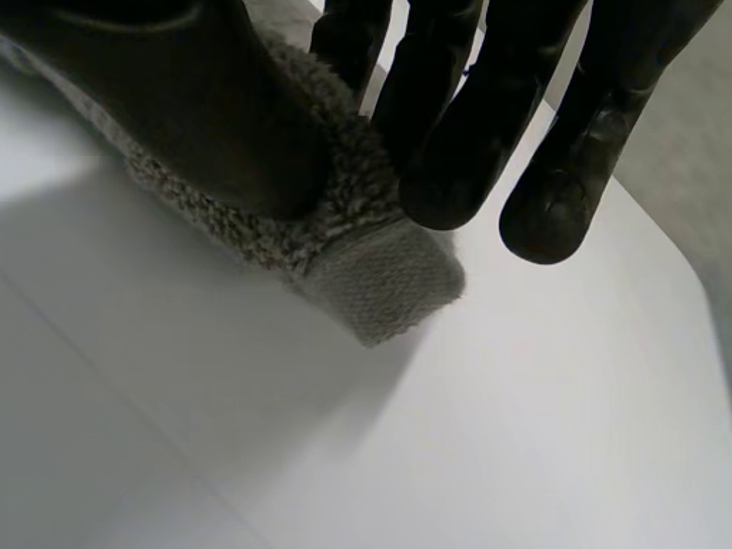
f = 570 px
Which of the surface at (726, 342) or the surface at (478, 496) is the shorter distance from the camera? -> surface at (478, 496)
